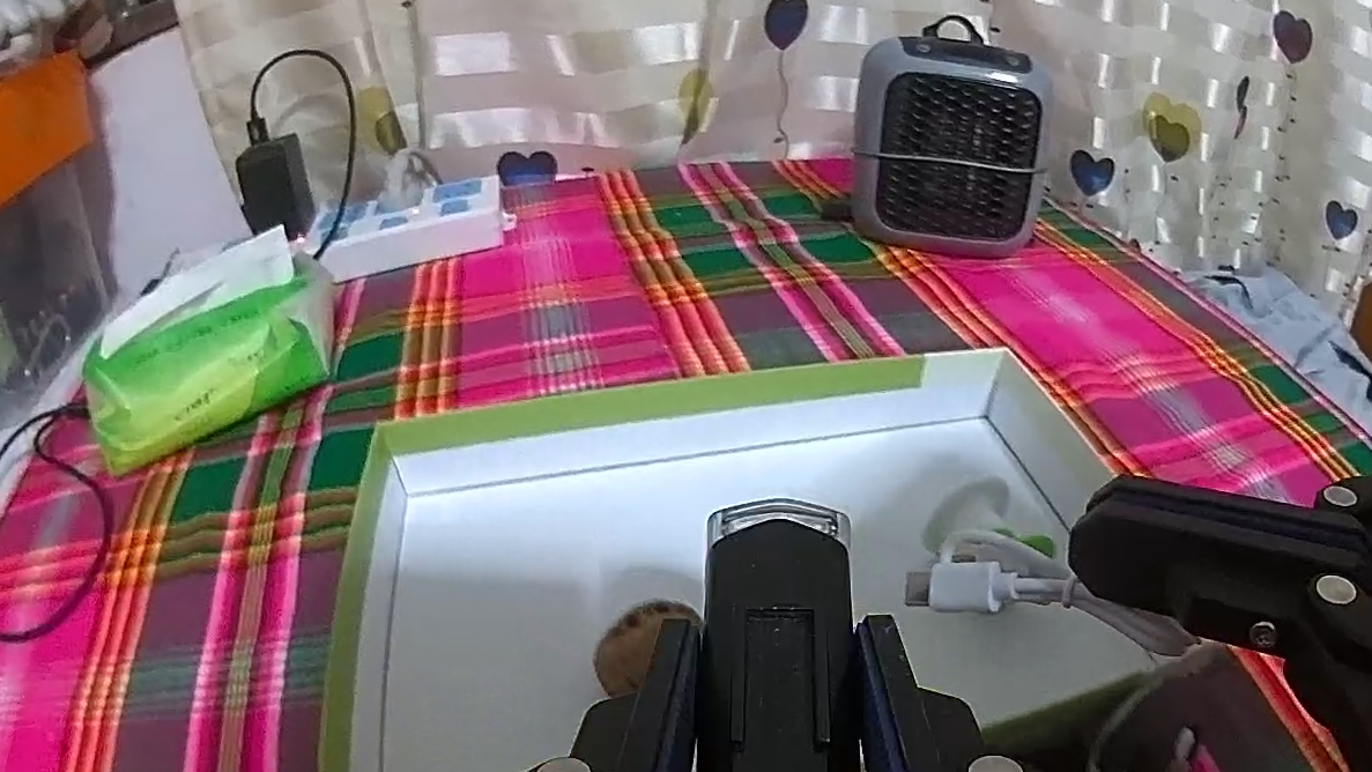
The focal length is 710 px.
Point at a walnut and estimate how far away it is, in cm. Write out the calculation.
Position in the image: (627, 650)
Edges: (600, 684), (674, 601)
Size in pixels = sqrt((674 - 600)^2 + (684 - 601)^2) = 111 px
Real size ≈ 3.0 cm
Depth = focal length * real size / size in pixels = 710 * 3.0 / 111 = 19.2 cm
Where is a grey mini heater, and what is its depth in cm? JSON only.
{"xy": [946, 146], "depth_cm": 37.5}
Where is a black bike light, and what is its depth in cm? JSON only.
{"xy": [777, 677], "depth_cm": 10.7}
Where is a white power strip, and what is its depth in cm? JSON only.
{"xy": [405, 236], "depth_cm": 37.9}
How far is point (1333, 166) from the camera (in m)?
0.613
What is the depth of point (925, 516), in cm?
25.0
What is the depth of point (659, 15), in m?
0.434
